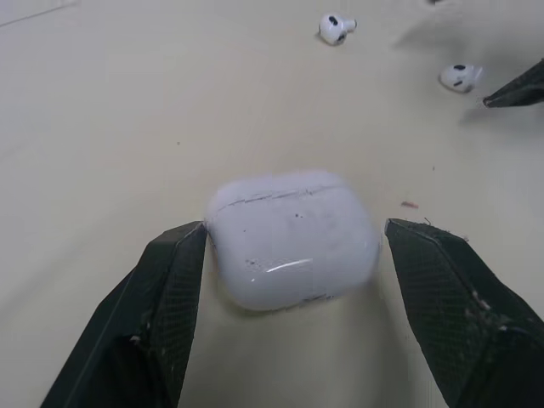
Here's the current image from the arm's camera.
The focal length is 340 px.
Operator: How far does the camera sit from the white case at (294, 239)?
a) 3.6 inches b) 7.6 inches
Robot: a
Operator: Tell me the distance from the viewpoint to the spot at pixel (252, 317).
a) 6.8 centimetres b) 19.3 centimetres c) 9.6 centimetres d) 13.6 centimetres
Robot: c
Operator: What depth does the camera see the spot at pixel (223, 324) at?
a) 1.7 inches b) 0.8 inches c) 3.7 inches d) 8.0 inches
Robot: c
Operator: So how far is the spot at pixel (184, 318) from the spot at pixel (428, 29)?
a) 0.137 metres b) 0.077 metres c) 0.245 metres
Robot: c
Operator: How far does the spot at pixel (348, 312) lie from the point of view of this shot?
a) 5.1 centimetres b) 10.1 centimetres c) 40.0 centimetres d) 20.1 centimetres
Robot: b
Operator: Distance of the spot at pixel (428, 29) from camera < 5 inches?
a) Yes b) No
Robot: b
